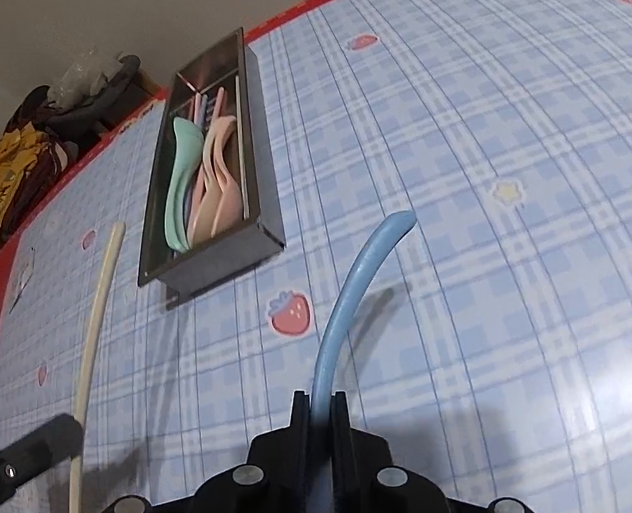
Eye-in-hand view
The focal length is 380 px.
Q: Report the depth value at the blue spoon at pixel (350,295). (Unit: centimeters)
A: Close to 12.1cm.
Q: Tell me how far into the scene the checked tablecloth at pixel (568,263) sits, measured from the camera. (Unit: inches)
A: About 6.0in from the camera.
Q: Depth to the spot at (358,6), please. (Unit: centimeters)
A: Maybe 34.9cm.
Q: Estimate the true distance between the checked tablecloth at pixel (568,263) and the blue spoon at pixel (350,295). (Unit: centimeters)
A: Around 11.2cm, point to point.
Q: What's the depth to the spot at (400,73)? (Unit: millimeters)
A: Somewhere near 264mm.
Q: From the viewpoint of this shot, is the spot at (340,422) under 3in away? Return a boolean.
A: false
